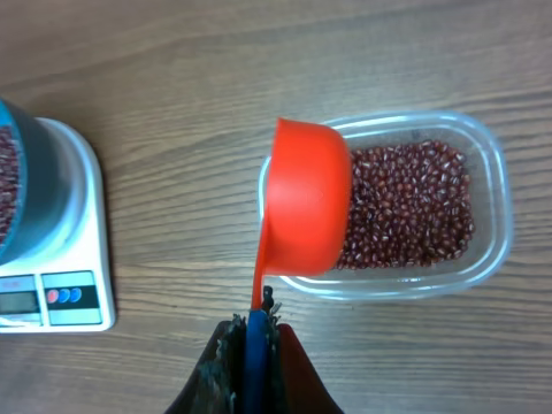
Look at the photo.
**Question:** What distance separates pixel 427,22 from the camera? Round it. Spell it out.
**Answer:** Thirty-one centimetres

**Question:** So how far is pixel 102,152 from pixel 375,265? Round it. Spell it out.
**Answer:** Twenty-nine centimetres

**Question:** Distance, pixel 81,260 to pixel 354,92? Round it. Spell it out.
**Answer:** Thirty centimetres

